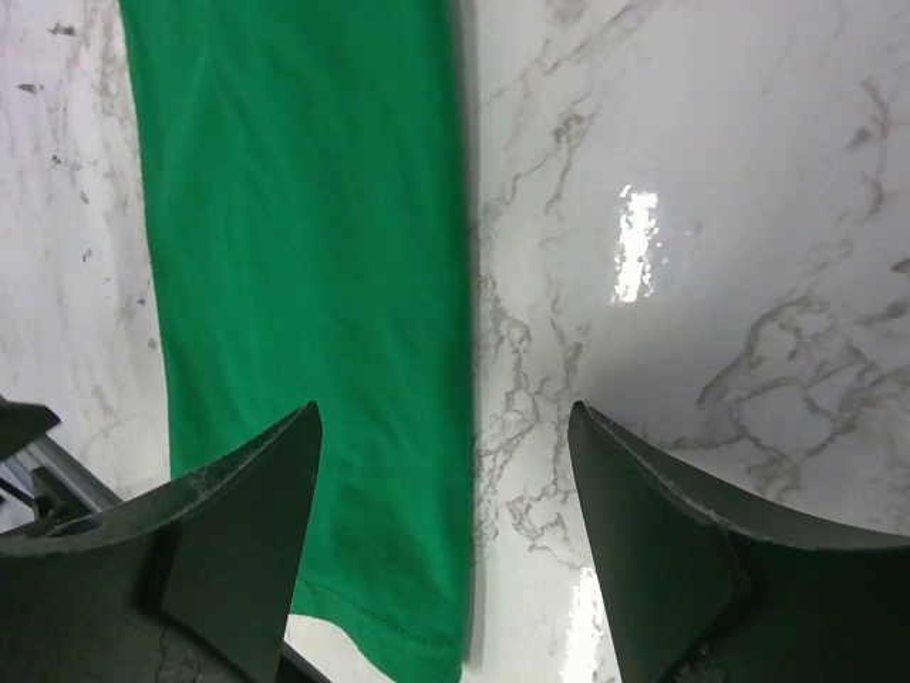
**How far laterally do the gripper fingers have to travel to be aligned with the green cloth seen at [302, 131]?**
left 49 millimetres

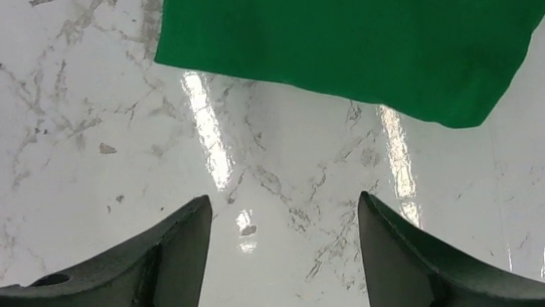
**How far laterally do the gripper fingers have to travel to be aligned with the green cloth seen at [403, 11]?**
right 62 millimetres

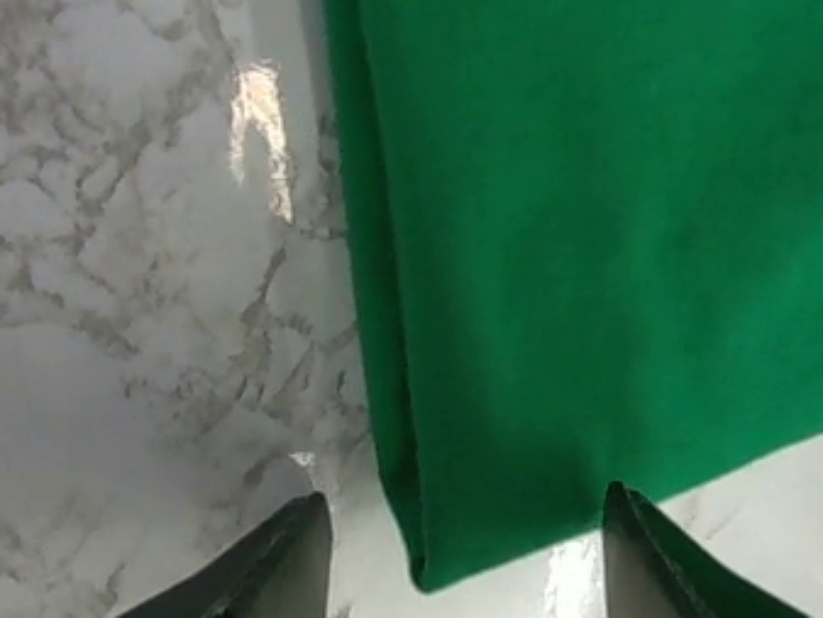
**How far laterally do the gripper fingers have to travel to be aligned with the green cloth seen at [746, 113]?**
right 45 millimetres

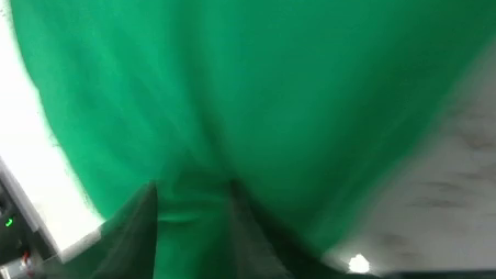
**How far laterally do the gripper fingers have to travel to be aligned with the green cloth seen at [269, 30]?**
right 20 millimetres

